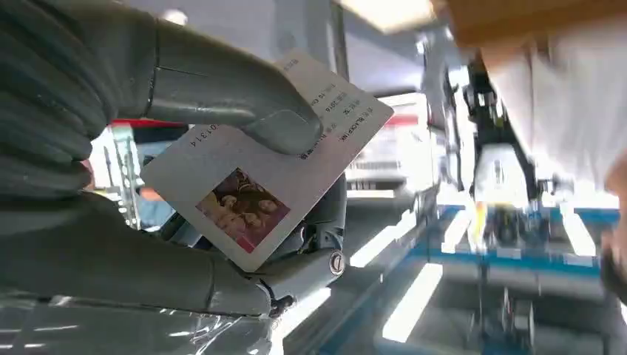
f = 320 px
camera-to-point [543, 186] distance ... 181 centimeters
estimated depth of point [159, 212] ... 211 centimeters
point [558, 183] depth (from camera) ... 175 centimeters
